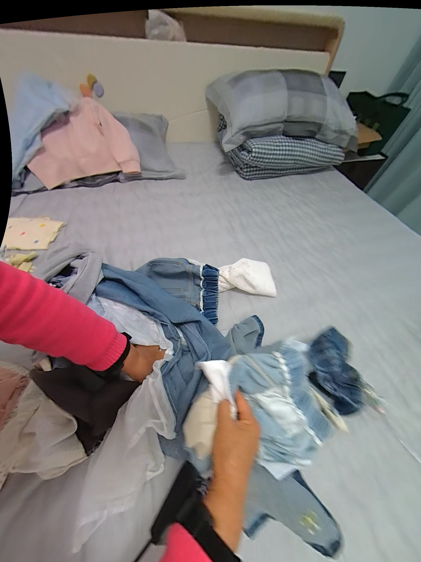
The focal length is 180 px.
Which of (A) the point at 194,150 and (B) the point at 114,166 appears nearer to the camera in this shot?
(B) the point at 114,166

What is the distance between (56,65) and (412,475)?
1.942 meters

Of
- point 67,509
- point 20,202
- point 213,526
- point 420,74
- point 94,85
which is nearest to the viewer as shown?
point 213,526

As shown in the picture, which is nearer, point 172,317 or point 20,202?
point 172,317

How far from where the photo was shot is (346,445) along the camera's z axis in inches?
14.77

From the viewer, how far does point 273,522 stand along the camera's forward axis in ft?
1.028

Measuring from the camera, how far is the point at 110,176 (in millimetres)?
863

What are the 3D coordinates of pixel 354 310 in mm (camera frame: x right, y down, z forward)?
(445, 93, 558)

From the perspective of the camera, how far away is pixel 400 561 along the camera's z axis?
11.65 inches

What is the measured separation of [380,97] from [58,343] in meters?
2.689

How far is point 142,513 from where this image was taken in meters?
0.304

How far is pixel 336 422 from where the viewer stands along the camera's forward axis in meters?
0.356

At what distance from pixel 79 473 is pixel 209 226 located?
0.748 m

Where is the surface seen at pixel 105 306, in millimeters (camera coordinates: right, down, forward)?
(-237, 57, 406)

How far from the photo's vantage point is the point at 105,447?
1.029ft

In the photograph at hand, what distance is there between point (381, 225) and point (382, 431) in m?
0.801

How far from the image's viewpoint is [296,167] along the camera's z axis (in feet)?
3.316

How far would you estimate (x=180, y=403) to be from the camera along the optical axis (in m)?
0.359

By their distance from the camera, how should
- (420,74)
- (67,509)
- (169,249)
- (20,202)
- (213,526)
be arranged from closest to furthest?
(213,526)
(67,509)
(169,249)
(20,202)
(420,74)

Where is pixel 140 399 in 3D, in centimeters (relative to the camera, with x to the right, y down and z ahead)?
(-13.4, 22.9, 34.8)

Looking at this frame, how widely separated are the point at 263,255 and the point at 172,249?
1.085ft

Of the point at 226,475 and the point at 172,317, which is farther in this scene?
the point at 172,317

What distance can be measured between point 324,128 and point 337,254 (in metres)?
0.749
